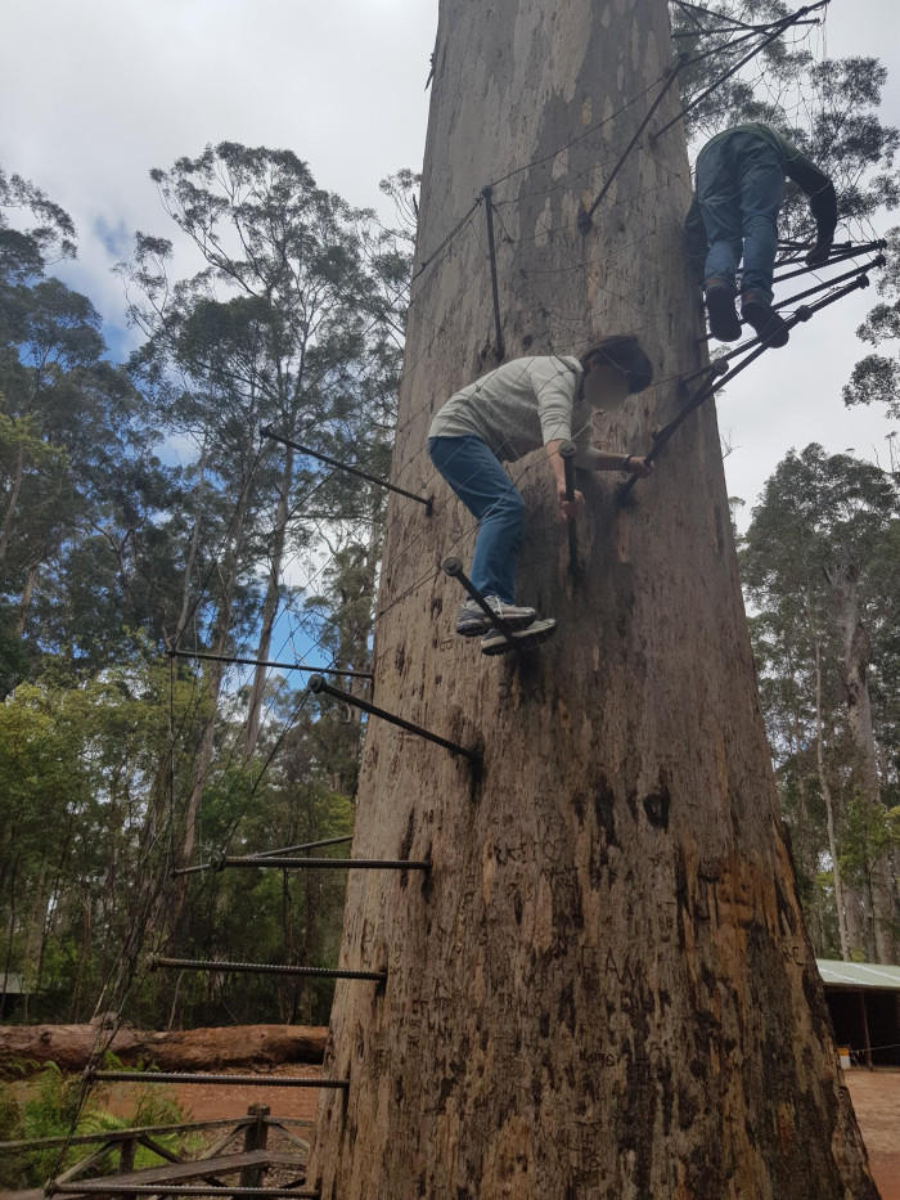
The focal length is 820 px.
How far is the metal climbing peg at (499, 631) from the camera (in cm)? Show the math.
Opposite edges: (453, 556), (502, 653)
Actual span ≈ 22.2 cm
Span in pixels = √((502 − 453)² + (653 − 556)²) = 109 px
Distance from the camera = focal length × actual span ÷ span in pixels = 820 × 22.2 ÷ 109 = 167.0 cm
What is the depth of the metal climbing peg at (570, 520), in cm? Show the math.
Opposite edges: (566, 446), (575, 579)
Actual span ≈ 30.8 cm
Span in pixels = √((575 − 566)² + (579 − 446)²) = 133 px
Distance from the camera = focal length × actual span ÷ span in pixels = 820 × 30.8 ÷ 133 = 189.9 cm
